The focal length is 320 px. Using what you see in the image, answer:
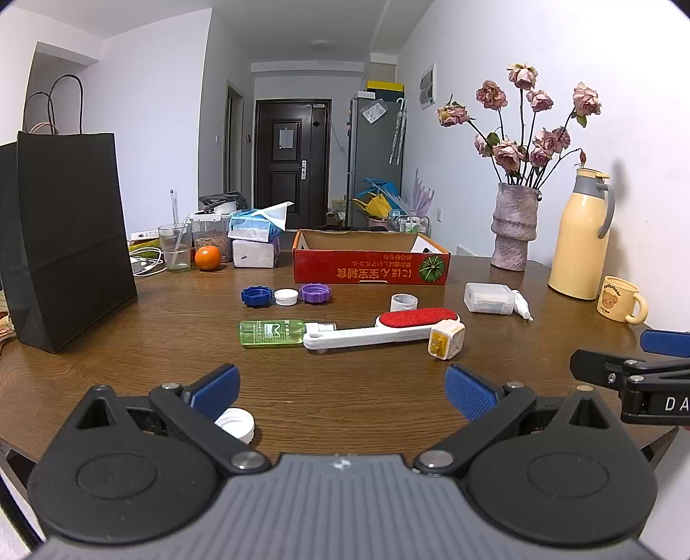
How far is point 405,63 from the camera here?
111.42 inches

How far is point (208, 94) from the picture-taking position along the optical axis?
2.560 m

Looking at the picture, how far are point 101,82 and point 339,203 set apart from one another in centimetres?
374.8

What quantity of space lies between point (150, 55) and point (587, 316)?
3716 millimetres

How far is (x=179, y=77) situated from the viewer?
7.422 ft

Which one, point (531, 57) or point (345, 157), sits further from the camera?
point (345, 157)

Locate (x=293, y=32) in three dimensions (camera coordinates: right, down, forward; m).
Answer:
(-0.594, -3.040, 2.938)

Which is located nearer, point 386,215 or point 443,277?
point 443,277

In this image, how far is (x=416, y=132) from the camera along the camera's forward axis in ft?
8.685

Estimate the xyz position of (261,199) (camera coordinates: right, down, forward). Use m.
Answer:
(-1.289, -1.385, 4.866)

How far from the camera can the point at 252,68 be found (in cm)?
389.8

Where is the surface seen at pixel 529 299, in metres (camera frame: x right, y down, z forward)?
(0.402, 0.027, 0.617)

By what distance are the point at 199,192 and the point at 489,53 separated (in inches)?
102.98

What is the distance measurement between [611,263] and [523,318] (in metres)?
0.465

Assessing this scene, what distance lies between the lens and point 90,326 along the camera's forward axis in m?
0.420

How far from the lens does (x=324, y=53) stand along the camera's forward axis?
361.9cm

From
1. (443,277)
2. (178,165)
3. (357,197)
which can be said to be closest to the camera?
(443,277)

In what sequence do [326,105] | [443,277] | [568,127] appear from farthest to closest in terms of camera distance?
1. [326,105]
2. [568,127]
3. [443,277]

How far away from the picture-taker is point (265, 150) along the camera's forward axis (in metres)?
4.612

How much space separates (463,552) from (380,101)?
350.8 centimetres

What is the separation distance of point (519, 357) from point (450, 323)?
11.9 cm

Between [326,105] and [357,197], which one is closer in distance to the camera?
[357,197]

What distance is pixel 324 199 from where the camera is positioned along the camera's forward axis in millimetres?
4959
